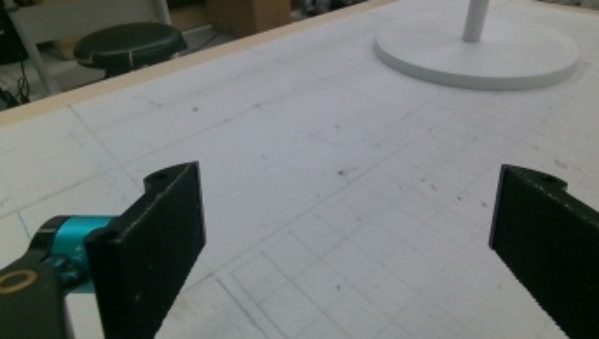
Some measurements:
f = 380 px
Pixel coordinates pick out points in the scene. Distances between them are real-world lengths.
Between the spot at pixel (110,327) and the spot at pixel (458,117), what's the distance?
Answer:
29.0cm
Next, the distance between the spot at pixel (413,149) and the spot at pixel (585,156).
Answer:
11.6cm
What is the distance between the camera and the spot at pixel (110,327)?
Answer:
7.0cm
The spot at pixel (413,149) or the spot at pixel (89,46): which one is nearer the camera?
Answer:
the spot at pixel (413,149)
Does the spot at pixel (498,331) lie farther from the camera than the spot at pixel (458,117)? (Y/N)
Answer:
N
